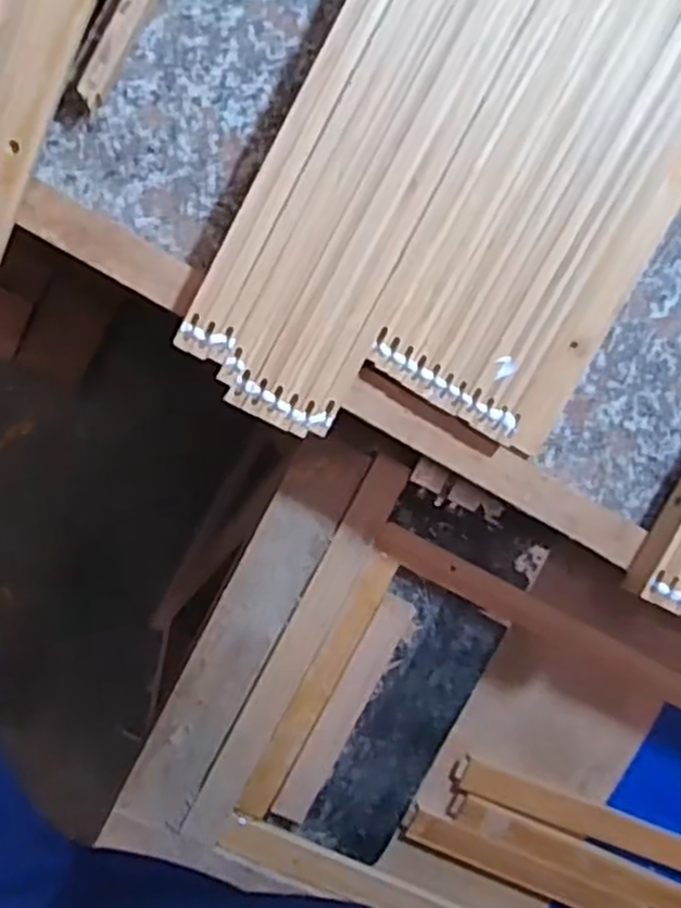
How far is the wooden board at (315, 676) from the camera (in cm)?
62.0
